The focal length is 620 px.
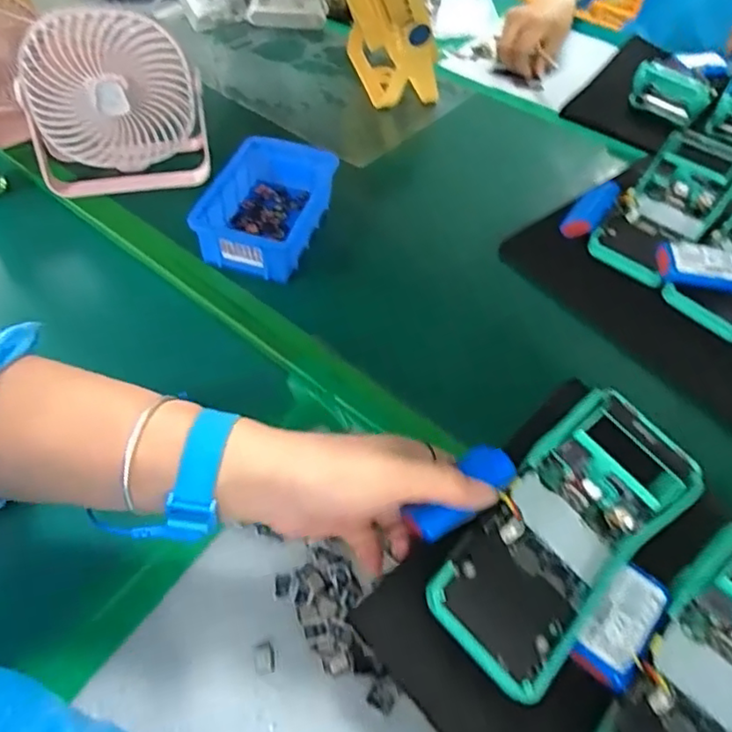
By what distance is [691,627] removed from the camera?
0.392 metres

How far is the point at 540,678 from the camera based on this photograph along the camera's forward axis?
1.123 ft

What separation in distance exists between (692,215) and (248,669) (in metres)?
0.570

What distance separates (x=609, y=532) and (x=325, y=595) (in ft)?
0.602

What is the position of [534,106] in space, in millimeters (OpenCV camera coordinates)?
(209, -323, 762)

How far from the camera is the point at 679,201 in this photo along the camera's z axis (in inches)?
25.06

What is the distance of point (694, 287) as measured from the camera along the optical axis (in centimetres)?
54.2

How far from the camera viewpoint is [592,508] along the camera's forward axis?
0.413 m

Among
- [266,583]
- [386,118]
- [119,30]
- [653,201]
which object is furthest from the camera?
[386,118]

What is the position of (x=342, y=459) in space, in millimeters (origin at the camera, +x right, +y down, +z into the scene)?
(-13, 48, 332)

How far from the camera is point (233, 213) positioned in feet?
1.913

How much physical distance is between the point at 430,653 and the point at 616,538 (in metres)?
0.140

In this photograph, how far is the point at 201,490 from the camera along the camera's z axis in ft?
1.072

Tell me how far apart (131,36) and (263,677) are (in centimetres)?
50.5

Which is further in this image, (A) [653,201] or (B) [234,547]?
(A) [653,201]

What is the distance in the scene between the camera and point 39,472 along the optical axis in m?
0.330

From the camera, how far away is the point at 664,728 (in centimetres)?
35.5

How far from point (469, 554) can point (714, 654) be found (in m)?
0.154

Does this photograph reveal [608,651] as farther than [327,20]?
No

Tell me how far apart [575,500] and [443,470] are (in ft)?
0.417

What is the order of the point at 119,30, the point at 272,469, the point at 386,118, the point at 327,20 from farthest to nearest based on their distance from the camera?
the point at 327,20 → the point at 386,118 → the point at 119,30 → the point at 272,469

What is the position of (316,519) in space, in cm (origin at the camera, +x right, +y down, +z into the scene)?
(-2.7, 8.1, 33.9)

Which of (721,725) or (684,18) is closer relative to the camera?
(721,725)
